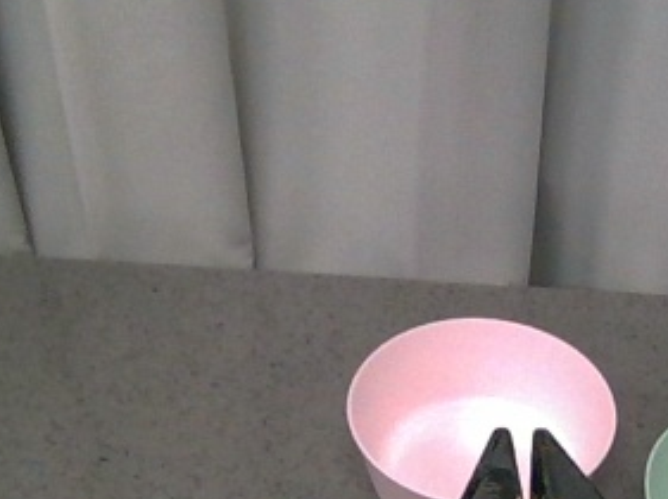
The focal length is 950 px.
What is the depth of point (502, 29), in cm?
49.0
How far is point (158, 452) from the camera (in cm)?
46.3
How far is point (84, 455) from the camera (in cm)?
46.1
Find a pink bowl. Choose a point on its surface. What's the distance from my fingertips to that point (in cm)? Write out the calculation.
Where the fingertips would meet: at (494, 454), depth ≈ 10.0 cm
Pink bowl: at (457, 379), depth ≈ 47.9 cm
Ahead = object depth - fingertip depth = 47.9 - 10.0 = 37.9 cm
Right of the fingertips ≈ 1.1 cm
Down from the fingertips ≈ 4.7 cm
Straight-line distance = sqrt(ahead^2 + right^2 + down^2) = sqrt(37.9^2 + 1.1^2 + 4.7^2) = 38.2 cm
